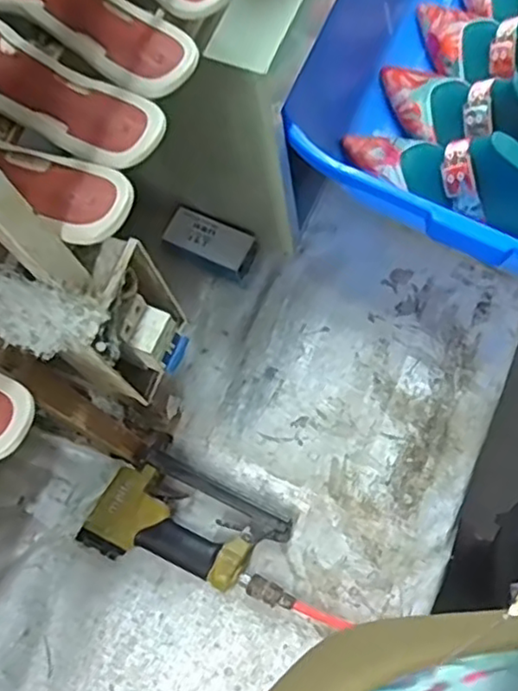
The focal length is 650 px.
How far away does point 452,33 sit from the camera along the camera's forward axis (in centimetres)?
83.7

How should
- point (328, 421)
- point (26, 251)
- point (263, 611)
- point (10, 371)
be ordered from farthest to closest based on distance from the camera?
point (328, 421) → point (263, 611) → point (10, 371) → point (26, 251)

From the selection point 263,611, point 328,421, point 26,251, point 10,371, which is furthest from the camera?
point 328,421

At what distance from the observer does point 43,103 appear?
49.5 cm

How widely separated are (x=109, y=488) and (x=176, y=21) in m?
0.431

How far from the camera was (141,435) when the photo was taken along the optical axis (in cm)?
75.2

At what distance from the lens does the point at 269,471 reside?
71.8 cm

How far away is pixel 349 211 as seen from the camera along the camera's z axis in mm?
808

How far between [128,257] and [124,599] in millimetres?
392

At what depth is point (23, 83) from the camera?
1.641 feet

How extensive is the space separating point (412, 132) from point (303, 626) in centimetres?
59.0

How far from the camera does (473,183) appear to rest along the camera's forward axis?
0.716 m

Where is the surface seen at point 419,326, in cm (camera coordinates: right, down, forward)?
(18.9, -2.0, 75.9)

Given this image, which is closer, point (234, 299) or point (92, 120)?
point (92, 120)

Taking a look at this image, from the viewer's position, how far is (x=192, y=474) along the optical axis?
70.9cm

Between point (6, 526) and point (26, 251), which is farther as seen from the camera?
point (6, 526)

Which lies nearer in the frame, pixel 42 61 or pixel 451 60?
pixel 42 61

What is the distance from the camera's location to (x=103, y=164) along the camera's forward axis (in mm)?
468

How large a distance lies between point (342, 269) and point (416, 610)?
404 millimetres

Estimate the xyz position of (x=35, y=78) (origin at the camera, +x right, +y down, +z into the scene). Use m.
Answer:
(-0.153, -0.180, 0.503)

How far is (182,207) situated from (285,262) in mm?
139

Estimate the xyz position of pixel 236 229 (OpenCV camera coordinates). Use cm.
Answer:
(-2.4, -13.2, 80.6)

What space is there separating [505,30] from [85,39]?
19.68 inches
